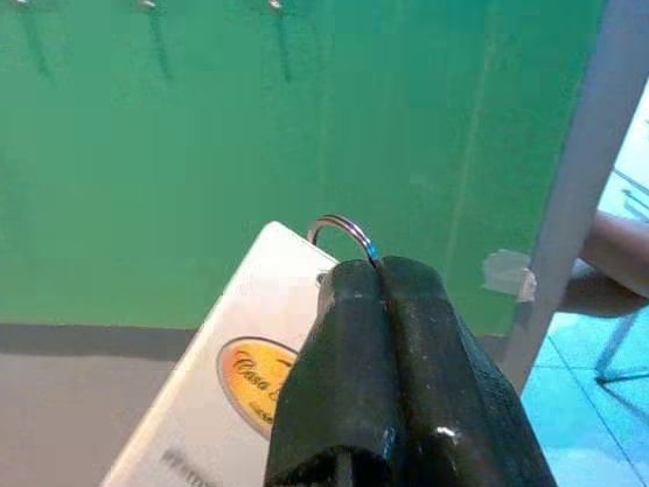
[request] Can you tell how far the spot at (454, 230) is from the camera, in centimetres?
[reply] 42.4
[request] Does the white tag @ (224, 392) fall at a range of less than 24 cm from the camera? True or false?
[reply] True
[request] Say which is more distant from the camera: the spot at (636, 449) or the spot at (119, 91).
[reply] spot at (636, 449)
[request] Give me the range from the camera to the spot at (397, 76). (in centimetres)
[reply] 36.0
